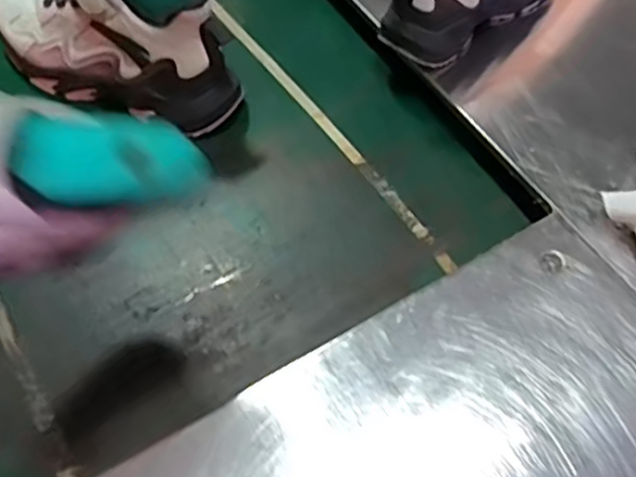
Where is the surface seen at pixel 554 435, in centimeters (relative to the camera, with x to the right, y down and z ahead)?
(15.5, 12.8, 44.7)

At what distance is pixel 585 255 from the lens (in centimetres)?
51.6

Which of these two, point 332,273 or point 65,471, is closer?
point 65,471

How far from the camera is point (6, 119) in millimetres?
290

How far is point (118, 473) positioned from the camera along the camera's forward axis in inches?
18.35

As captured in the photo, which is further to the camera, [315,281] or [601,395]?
[315,281]

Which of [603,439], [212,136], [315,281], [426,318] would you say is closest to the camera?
[603,439]

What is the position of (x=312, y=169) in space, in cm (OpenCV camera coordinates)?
(-0.4, -6.2, 60.5)

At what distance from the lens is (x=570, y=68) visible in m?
0.624

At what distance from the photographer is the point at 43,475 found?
0.471 meters

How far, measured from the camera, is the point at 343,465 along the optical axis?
0.443 metres

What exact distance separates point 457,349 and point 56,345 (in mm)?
289

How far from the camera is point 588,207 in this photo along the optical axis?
53.7cm

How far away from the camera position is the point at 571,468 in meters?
0.438

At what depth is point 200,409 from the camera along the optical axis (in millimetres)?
502

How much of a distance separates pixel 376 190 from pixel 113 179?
31.0cm

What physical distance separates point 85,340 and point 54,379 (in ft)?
0.109

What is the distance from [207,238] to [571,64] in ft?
1.216

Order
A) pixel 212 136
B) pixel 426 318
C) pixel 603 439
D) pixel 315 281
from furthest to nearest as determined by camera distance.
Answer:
1. pixel 212 136
2. pixel 315 281
3. pixel 426 318
4. pixel 603 439

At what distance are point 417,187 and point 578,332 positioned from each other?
0.210 metres

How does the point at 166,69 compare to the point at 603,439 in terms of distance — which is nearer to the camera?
the point at 603,439

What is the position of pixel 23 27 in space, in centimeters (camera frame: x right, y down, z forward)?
(-26.7, -19.4, 64.1)

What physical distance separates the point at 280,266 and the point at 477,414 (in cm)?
19.1
